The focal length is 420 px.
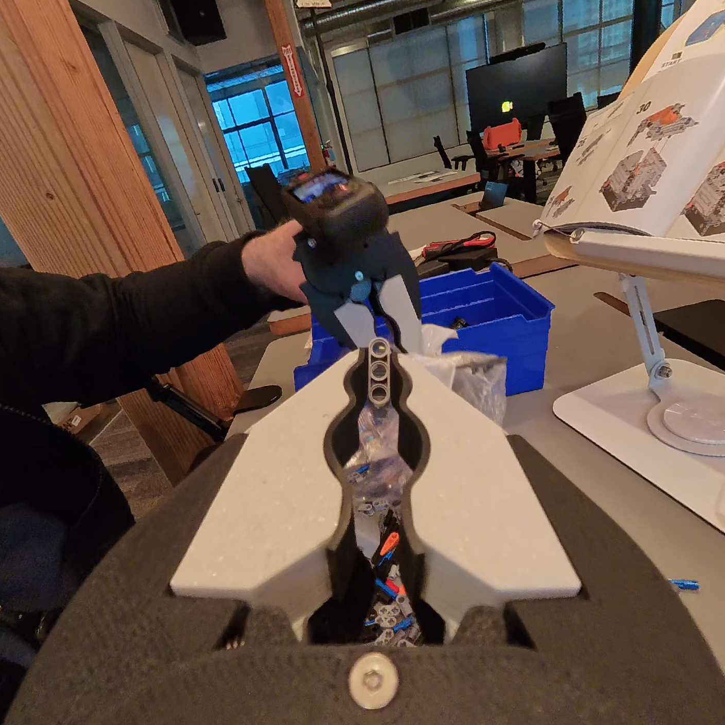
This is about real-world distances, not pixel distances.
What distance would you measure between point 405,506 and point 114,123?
0.893 m

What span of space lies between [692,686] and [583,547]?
0.021 meters

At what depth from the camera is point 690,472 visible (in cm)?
31.5

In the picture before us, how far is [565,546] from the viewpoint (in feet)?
0.216

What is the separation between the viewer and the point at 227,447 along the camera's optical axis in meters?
0.090

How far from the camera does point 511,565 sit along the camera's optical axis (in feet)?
0.208

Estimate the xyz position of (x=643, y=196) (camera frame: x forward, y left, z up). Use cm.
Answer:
(30.9, -20.7, 11.9)

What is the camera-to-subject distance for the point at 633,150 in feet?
1.089

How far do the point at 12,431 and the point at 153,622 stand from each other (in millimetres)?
392

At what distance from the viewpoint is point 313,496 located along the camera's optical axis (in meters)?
0.077

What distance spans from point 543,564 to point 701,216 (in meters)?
0.320

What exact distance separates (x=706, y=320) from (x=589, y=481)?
0.338 meters

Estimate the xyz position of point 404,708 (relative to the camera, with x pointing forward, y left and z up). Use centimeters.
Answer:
(4.4, -0.5, -4.0)

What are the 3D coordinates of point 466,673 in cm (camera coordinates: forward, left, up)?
(4.7, -1.3, -3.8)

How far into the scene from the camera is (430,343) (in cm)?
37.5

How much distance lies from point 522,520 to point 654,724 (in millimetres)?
32

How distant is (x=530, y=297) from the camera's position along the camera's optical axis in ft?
1.574

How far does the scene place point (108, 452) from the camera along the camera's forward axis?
2278 millimetres
